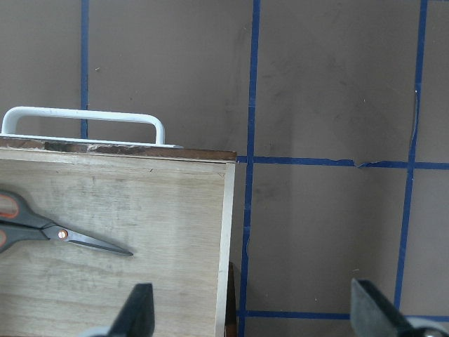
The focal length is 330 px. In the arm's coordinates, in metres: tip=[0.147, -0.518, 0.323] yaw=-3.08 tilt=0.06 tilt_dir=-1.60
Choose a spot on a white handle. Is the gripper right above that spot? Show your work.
White handle: at (15, 114)
Where the gripper would land: (235, 199)
Gap right in the picture ~ -0.226 m
Gap up in the picture ~ 0.112 m
Picture right, in the arm's axes = (cos(yaw), sin(yaw)) = (cos(-3.08), sin(-3.08)) = (-0.998, -0.062)
Picture up, in the arm's axes = (-sin(yaw), cos(yaw)) = (0.062, -0.998)
Move = gap right * picture right + gap up * picture up = -0.226 * (-0.998, -0.062) + 0.112 * (0.062, -0.998) = (0.232, -0.098) m
Target = tip + move = (0.147, -0.518) + (0.232, -0.098) = (0.379, -0.616) m
Length of the move = sqrt(0.232**2 + (-0.098)**2) = 0.252 m
Lined up (within 0.02 m)? 0.252 >= 0.02, so no
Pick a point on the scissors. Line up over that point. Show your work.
Scissors: at (21, 224)
Where the gripper would land: (235, 199)
Gap right in the picture ~ -0.239 m
Gap up in the picture ~ -0.005 m
Picture right, in the arm's axes = (cos(yaw), sin(yaw)) = (cos(-3.08), sin(-3.08)) = (-0.998, -0.062)
Picture up, in the arm's axes = (-sin(yaw), cos(yaw)) = (0.062, -0.998)
Move = gap right * picture right + gap up * picture up = -0.239 * (-0.998, -0.062) + (-0.005) * (0.062, -0.998) = (0.238, 0.020) m
Target = tip + move = (0.147, -0.518) + (0.238, 0.020) = (0.385, -0.498) m
Length of the move = sqrt(0.238**2 + 0.020**2) = 0.239 m
Lined up already (within 0.02 m)? 0.239 >= 0.02, so no
